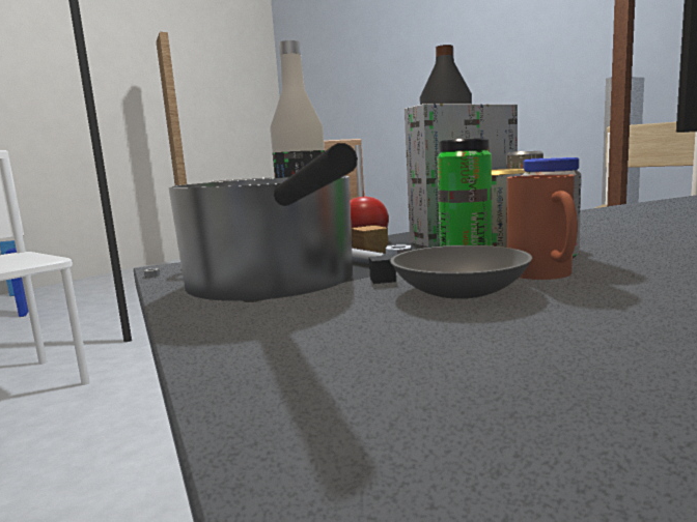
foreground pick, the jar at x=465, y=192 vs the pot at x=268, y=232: The pot.
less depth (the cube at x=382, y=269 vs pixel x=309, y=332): Pixel x=309, y=332.
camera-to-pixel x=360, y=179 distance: 250.6 cm.
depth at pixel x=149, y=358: 212.2 cm.
